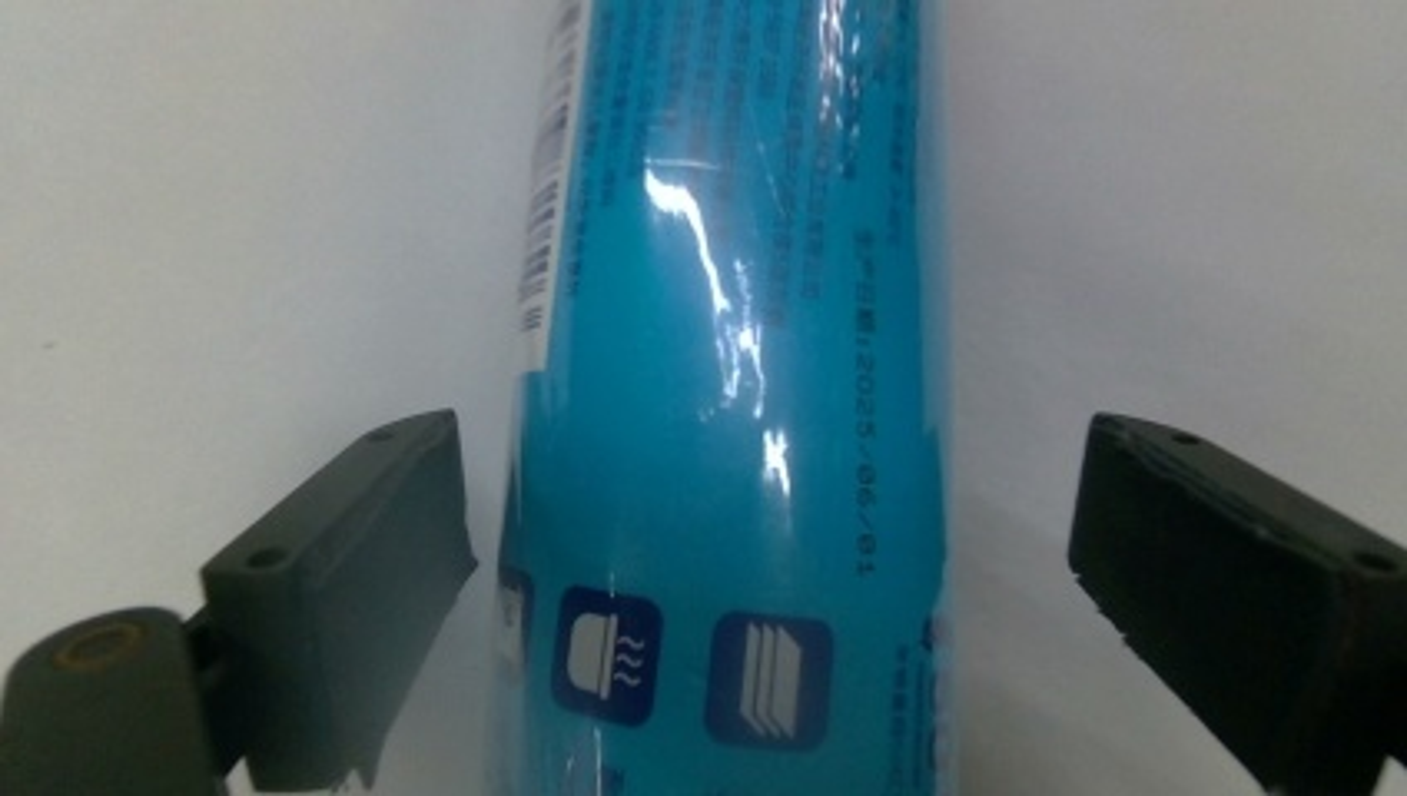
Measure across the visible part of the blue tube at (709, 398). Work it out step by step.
Actual size ≈ 4.6 cm
Endpoints: (522, 398), (927, 398)
Size in pixels = 927 − 522 = 405 px
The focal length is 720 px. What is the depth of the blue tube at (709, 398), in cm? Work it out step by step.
Distance from the camera = focal length × actual size ÷ size in pixels = 720 × 4.6 ÷ 405 = 8.2 cm
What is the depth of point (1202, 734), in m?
0.121
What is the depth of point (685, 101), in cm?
8.3
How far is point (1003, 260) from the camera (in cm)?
13.6
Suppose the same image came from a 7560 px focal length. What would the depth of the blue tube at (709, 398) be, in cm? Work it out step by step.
Distance from the camera = focal length × actual size ÷ size in pixels = 7560 × 4.6 ÷ 405 = 85.9 cm
